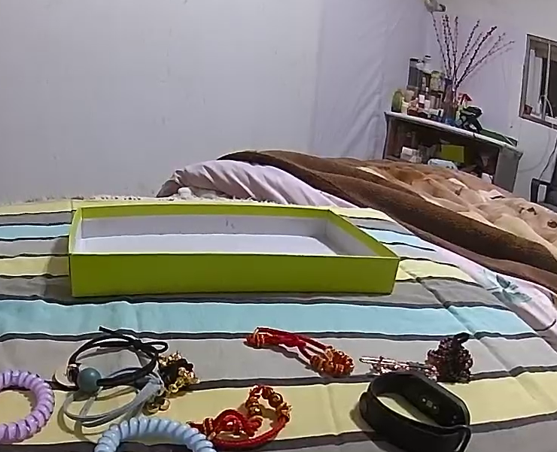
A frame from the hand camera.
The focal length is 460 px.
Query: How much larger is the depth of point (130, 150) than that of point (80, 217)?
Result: About 1.10 meters.
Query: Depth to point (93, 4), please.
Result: About 1.30 meters.
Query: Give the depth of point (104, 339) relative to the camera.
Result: About 0.26 meters.
